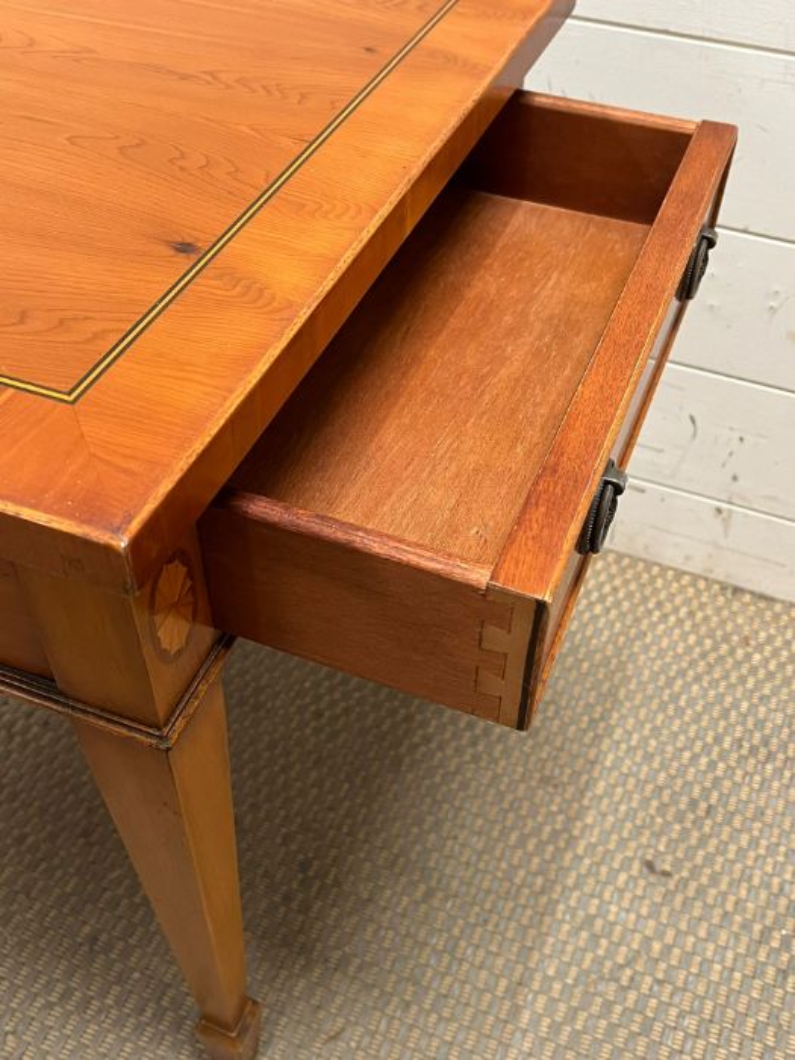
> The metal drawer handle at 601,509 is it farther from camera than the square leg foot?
No
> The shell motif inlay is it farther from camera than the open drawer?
No
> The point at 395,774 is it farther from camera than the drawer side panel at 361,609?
Yes
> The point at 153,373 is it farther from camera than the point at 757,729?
No
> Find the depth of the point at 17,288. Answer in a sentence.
It's 88.7 cm away.
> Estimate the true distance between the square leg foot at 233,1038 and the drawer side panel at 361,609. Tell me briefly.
45.2 cm
